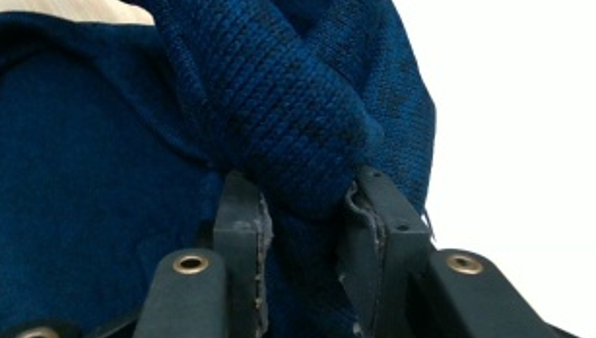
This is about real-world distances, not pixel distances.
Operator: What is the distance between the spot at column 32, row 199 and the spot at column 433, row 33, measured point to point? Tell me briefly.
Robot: Around 10.3 inches, point to point.
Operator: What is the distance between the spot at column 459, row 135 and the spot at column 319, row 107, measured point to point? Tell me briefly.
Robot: Around 7.2 inches, point to point.
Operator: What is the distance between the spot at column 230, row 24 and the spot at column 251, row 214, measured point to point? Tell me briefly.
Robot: Around 1.5 inches, point to point.
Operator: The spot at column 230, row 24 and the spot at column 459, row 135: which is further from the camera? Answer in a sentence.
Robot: It would be the spot at column 459, row 135.
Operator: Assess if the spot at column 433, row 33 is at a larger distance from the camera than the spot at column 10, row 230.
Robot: yes
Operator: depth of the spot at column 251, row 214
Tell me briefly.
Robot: Maybe 3.2 inches.
